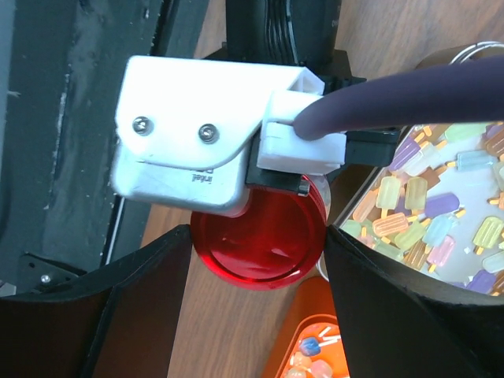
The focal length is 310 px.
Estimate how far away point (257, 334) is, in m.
0.332
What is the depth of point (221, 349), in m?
0.345
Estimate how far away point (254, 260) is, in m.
0.144
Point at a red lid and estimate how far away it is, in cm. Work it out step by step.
Location: (261, 250)
Edges: (193, 244), (324, 234)
Apparent size = sqrt((324 - 193)^2 + (244 - 234)^2) = 131 px
Real size ≈ 6.0 cm
Depth = focal length * real size / apparent size = 310 * 6.0 / 131 = 14.2 cm
